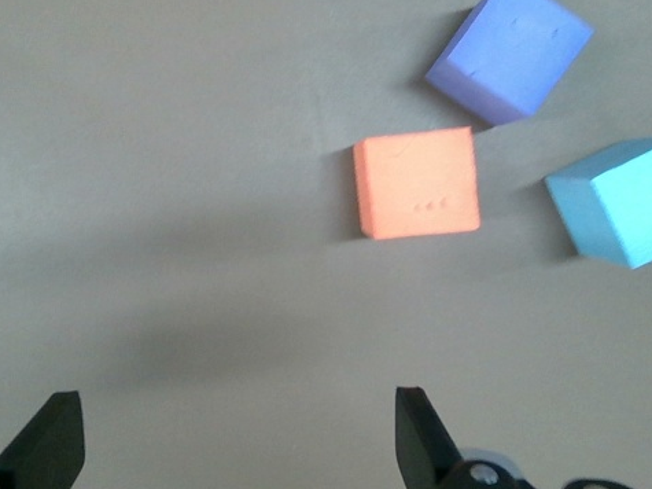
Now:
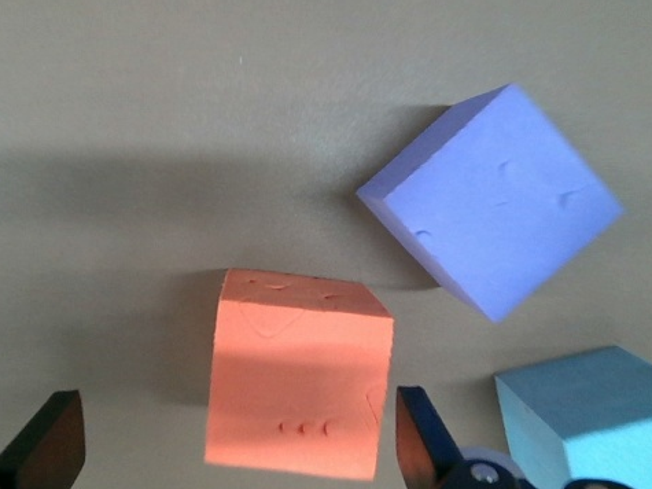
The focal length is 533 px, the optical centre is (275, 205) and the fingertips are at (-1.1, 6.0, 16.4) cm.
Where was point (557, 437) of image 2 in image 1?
[588, 180]
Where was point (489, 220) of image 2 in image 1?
[513, 56]
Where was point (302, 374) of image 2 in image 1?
[422, 173]
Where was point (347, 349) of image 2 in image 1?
[446, 152]
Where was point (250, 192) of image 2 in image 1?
[357, 92]
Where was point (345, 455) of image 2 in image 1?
[459, 216]
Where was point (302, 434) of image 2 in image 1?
[430, 209]
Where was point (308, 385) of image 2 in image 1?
[427, 179]
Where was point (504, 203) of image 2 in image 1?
[520, 44]
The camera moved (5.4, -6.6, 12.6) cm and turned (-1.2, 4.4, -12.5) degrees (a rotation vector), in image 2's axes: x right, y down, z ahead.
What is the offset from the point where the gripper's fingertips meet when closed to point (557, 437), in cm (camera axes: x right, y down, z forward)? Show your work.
In image 1: (588, 180)
Lens distortion: small
Corrected for the turn = (588, 180) rotated by (1.2, -4.4, 12.5) degrees = (535, 231)
Disparity in y = 231 - 437 = -206 px
Pixels from centre = 231 - 205 = 26 px
Depth = (focal length × move down - pixels from centre × move ahead) / disparity = (533 × (-6.6) - 26 × 12.6) / (-206) = (-3517.8 - 327.6) / (-206) = -3845.4 / (-206) = 18.7 cm
Right of the camera ≈ 10.1 cm
Down from the camera ≈ 8.2 cm
Offset = (right, down, depth) - fingertips = (10.1, 8.2, 18.7) - (-1.1, 6.0, 16.4) = (11.2, 2.2, 2.3) cm
If I closed now, would that point be between the fingertips? no
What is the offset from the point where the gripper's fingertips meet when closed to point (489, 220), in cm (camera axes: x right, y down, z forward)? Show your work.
In image 1: (513, 56)
Lens distortion: small
Corrected for the turn = (513, 56) rotated by (1.2, -4.4, 12.5) degrees = (493, 98)
Disparity in y = 98 - 220 = -122 px
Pixels from centre = 98 - 205 = -107 px
Depth = (focal length × move down - pixels from centre × move ahead) / disparity = (533 × (-6.6) - (-107) × 12.6) / (-122) = (-3517.8 - (-1348.2)) / (-122) = -2169.6 / (-122) = 17.8 cm
Right of the camera = (x - centre x) × depth / focal length = (489 - 275) × 17.8 / 533 = 7.1 cm
Down from the camera = (y - centre y) × depth / focal length = (220 - 205) × 17.8 / 533 = 0.5 cm
Offset = (right, down, depth) - fingertips = (7.1, 0.5, 17.8) - (-1.1, 6.0, 16.4) = (8.2, -5.5, 1.4) cm
If I closed now, would that point be between the fingertips? no
